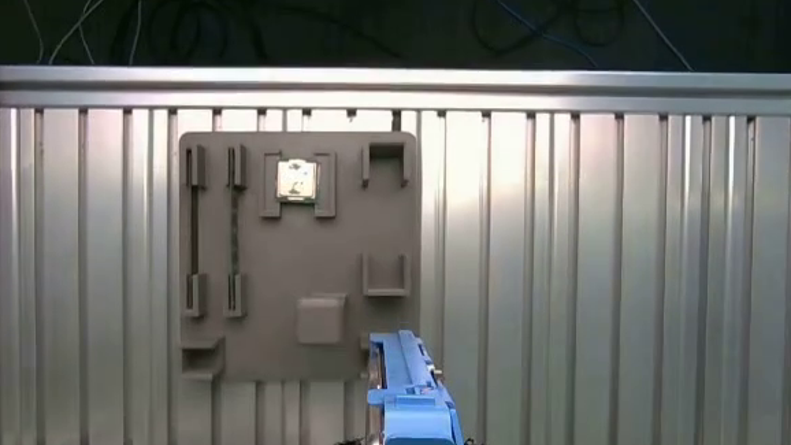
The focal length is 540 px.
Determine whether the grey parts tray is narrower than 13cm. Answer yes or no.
No.
